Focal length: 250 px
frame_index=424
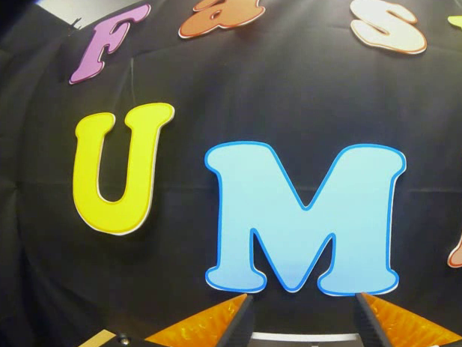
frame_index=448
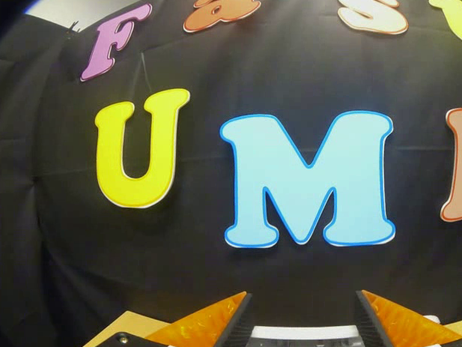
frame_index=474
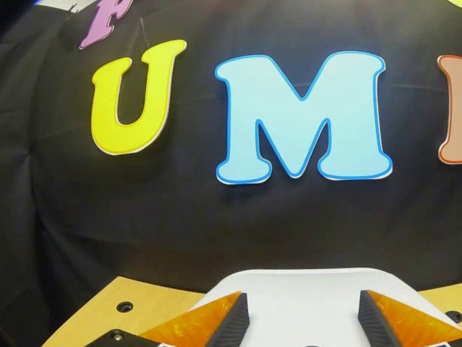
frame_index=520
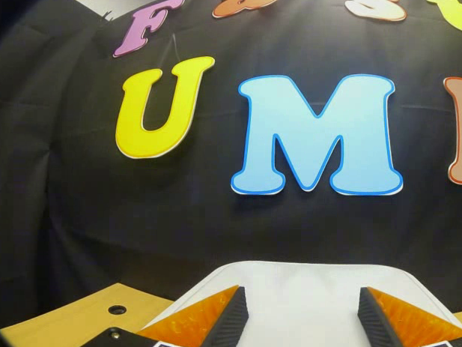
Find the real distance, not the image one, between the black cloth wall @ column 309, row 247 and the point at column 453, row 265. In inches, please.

Approximately 14.5 inches.

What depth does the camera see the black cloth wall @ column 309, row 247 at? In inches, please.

Approximately 17.2 inches.

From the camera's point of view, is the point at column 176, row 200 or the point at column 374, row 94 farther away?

The point at column 176, row 200.

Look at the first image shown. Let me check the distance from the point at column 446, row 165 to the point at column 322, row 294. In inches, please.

Approximately 13.6 inches.

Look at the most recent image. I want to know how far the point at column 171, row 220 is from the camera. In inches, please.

Approximately 21.7 inches.

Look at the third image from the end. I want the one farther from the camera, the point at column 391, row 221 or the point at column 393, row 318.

The point at column 391, row 221.

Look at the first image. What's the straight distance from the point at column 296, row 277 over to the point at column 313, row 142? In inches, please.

Approximately 9.9 inches.

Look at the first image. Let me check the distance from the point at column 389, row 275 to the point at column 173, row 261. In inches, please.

Approximately 15.4 inches.

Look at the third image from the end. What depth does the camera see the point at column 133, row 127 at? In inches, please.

Approximately 21.4 inches.

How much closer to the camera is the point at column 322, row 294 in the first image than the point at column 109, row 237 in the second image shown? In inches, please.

10.2 inches.

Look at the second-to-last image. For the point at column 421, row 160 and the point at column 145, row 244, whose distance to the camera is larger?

The point at column 145, row 244.

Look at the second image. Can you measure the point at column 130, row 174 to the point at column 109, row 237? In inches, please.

Approximately 8.9 inches.

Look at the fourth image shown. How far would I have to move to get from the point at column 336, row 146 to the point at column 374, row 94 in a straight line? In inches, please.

Approximately 6.1 inches.

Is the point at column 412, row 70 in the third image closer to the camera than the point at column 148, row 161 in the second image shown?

Yes.

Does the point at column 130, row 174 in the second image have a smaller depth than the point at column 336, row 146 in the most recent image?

No.

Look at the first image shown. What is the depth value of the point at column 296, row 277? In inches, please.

Approximately 13.4 inches.

